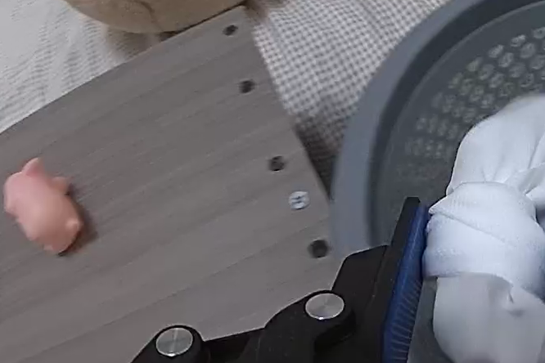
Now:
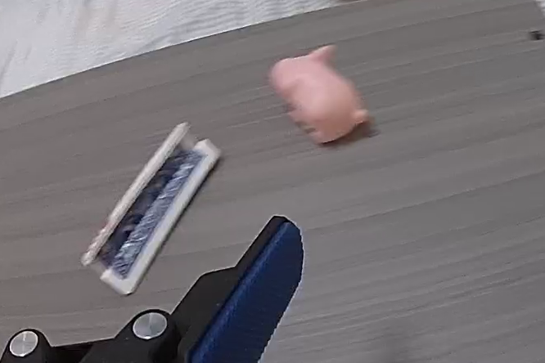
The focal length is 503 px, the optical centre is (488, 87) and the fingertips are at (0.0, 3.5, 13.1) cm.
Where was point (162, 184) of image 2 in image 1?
out of view
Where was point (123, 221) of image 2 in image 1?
out of view
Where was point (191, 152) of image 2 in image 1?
out of view
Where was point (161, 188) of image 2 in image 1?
out of view
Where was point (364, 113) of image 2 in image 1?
[77, 221]
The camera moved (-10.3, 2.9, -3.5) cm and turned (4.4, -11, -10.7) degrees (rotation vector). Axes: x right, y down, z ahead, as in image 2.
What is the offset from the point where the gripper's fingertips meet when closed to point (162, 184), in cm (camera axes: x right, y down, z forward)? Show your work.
In image 1: out of view, so can't triangulate
Estimated depth ~ 19.7 cm
Right of the camera ~ -15.3 cm
Down from the camera ~ 4.5 cm
From the fingertips = (right, down, depth) - fingertips = (-15.3, 4.5, 19.7) - (0.0, 3.5, 13.1) = (-15.3, 1.0, 6.6) cm
Between the fingers? no
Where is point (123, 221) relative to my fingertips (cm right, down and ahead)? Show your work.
In image 1: out of view, so can't triangulate
Estimated depth ~ 17.9 cm
Right of the camera ~ -16.6 cm
Down from the camera ~ 6.1 cm
From the fingertips = (right, down, depth) - fingertips = (-16.6, 6.1, 17.9) - (0.0, 3.5, 13.1) = (-16.6, 2.6, 4.8) cm
Between the fingers? no
